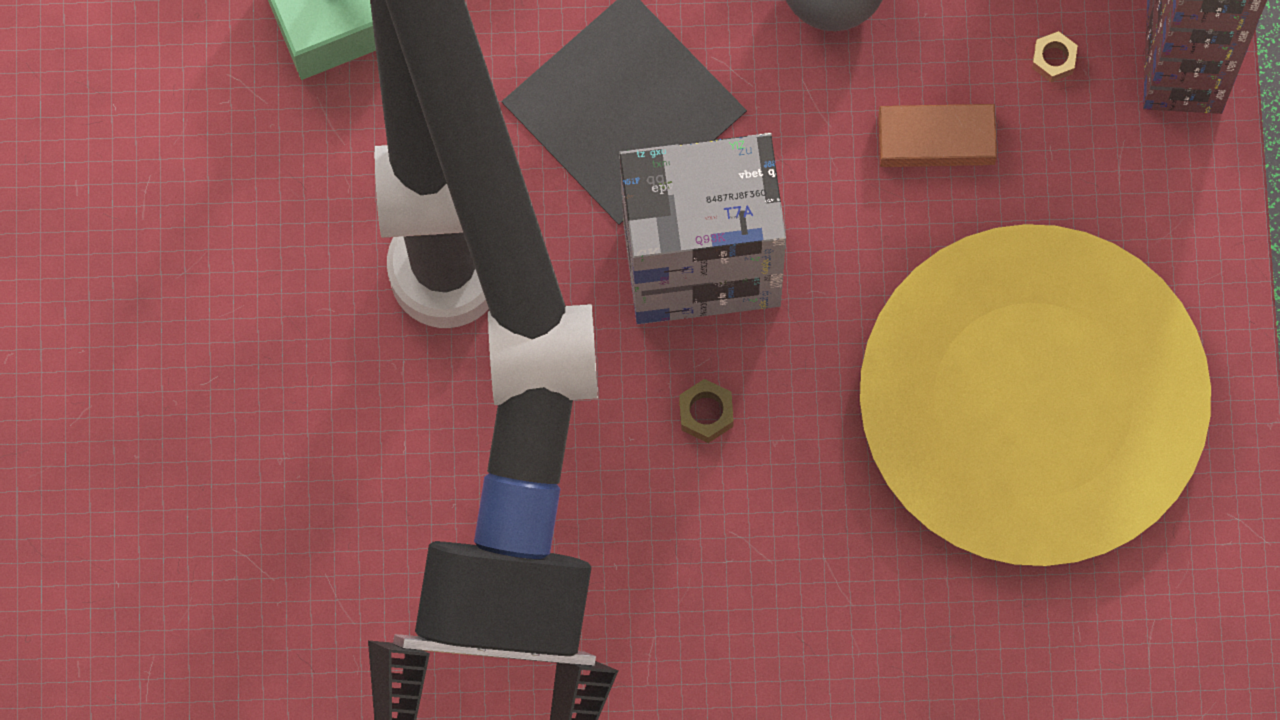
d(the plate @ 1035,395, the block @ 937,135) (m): 0.17
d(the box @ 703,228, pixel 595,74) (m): 0.22
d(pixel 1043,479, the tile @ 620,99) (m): 0.36
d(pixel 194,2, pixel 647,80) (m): 0.29
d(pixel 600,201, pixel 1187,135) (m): 0.37
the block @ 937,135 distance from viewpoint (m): 2.77
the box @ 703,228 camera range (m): 2.61
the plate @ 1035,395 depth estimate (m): 2.74
